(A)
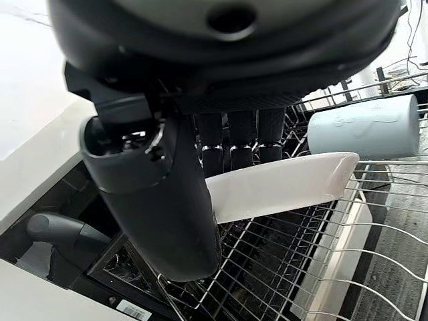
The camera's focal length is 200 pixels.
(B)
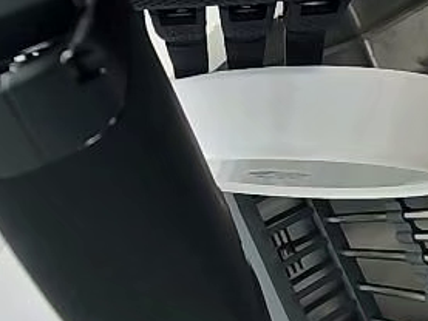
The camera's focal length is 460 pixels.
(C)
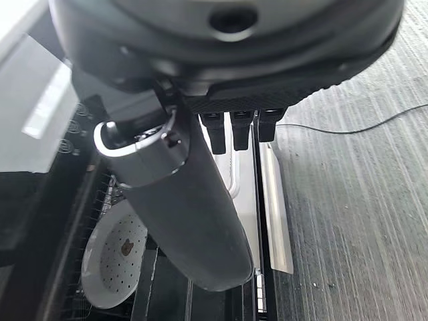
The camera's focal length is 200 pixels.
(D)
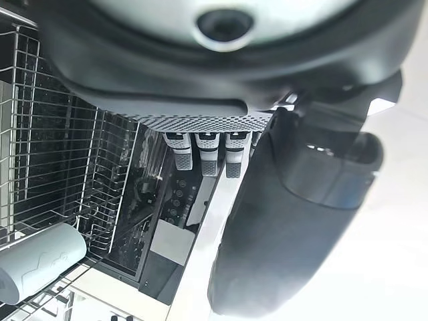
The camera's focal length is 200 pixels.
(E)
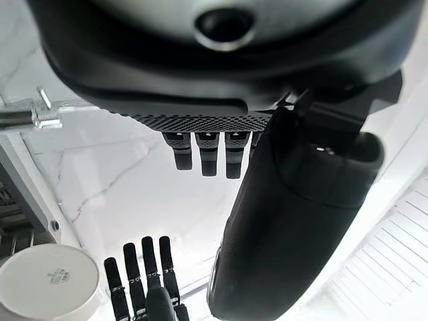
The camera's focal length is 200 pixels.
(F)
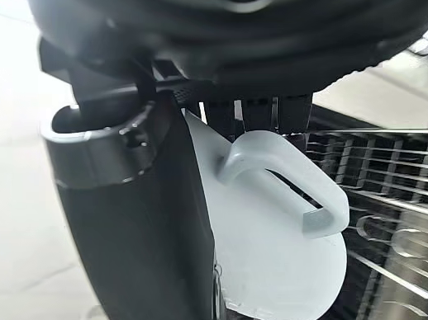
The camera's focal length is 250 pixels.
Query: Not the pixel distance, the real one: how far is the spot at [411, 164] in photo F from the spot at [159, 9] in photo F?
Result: 46.0 cm.
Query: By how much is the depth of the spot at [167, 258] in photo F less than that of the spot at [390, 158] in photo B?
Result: 10.7 cm.
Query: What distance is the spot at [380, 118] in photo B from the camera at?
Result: 16.3 cm.
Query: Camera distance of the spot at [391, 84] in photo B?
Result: 15.9 cm.
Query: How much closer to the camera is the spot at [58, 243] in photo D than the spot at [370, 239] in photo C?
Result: 22.0 cm.
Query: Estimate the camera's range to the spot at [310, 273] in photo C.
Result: 56.5 cm.
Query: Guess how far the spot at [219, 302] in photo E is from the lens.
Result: 8.2 cm.
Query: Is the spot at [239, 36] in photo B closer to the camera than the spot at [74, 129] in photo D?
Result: Yes.
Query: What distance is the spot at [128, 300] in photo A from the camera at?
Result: 27.3 cm.
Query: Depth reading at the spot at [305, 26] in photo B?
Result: 14.3 cm.
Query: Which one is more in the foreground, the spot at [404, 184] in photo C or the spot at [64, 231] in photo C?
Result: The spot at [64, 231] in photo C.
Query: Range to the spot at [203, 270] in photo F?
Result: 7.2 cm.
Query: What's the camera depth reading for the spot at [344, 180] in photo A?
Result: 12.5 cm.
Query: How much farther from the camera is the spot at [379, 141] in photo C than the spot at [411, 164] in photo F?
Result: 24.6 cm.
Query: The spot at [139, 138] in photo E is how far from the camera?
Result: 57.3 cm.
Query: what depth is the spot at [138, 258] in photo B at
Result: 6.7 cm.
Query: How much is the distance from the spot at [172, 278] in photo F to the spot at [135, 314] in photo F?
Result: 1.4 cm.
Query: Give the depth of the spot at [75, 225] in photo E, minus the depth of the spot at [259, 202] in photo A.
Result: 49.5 cm.
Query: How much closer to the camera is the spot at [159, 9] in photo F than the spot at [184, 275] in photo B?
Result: 2.6 cm.
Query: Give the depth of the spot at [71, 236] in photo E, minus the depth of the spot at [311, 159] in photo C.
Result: -11.3 cm.
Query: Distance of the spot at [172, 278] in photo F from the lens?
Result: 6.4 cm.
